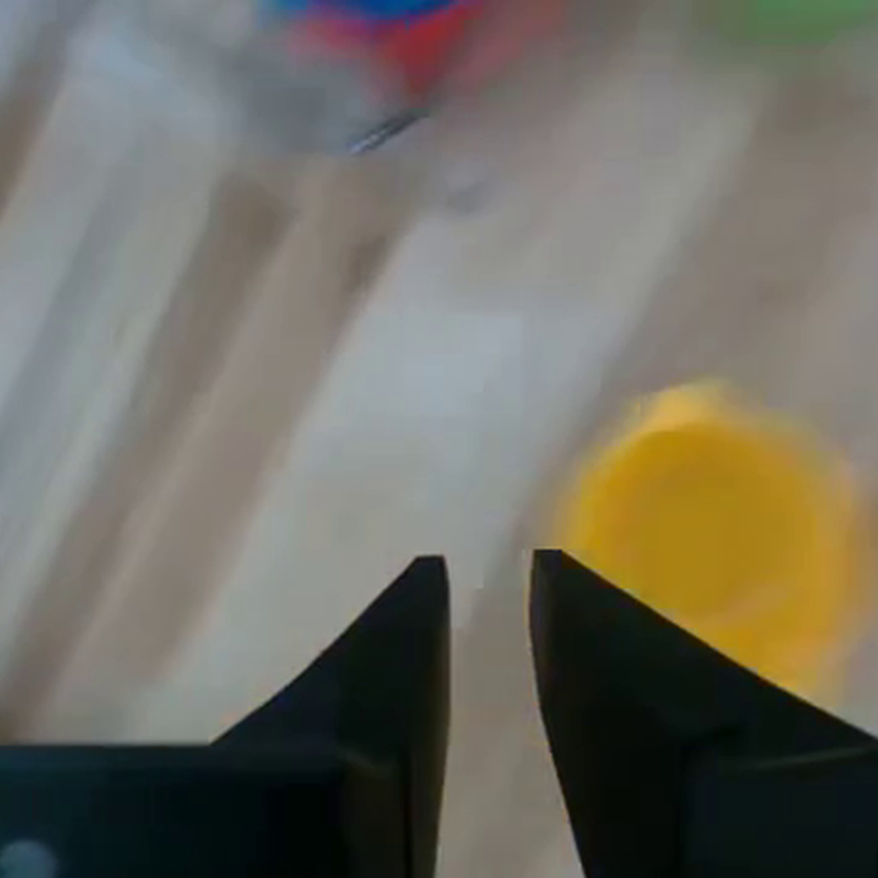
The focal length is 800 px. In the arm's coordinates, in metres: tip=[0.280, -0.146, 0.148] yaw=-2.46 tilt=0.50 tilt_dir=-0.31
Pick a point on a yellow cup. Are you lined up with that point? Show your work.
Yellow cup: at (712, 540)
Spot straight below the gripper: (582, 535)
Gap right in the picture: about 0.040 m
Gap up in the picture: about -0.002 m
Picture right, in the arm's axes = (cos(yaw), sin(yaw)) = (cos(-2.46), sin(-2.46)) = (-0.777, -0.630)
Picture up, in the arm's axes = (-sin(yaw), cos(yaw)) = (0.630, -0.777)
Move = gap right * picture right + gap up * picture up = 0.040 * (-0.777, -0.630) + (-0.002) * (0.630, -0.777) = (-0.032, -0.024) m
Goal = tip + move = (0.280, -0.146) + (-0.032, -0.024) = (0.248, -0.170) m
Distance to move = sqrt((-0.032)^2 + (-0.024)^2) = 0.040 m
Lined up (within 0.02 m)? 0.040 >= 0.02, so no
